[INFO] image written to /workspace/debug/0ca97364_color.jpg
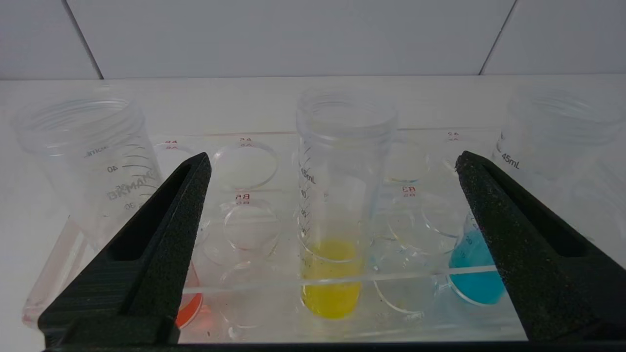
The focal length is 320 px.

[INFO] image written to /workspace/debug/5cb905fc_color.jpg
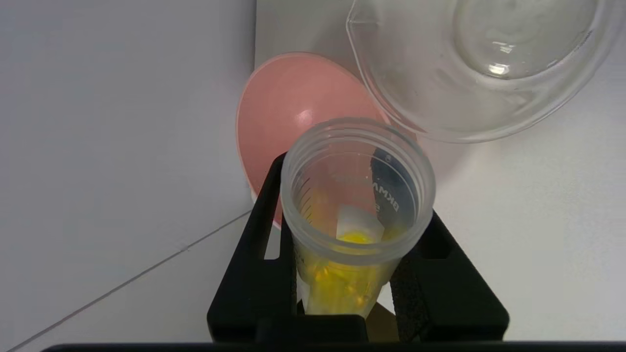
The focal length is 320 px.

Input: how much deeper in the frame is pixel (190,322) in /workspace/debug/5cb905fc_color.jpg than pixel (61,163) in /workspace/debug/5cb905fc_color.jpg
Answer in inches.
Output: 8.3
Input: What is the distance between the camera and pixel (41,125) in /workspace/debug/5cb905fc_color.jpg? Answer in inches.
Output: 8.1
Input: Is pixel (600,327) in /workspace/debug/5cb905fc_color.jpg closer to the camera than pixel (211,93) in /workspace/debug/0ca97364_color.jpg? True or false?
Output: true
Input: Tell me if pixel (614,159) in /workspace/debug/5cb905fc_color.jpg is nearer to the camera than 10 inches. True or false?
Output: true
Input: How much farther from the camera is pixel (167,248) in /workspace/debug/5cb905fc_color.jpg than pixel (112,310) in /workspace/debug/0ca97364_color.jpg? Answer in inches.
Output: 11.1
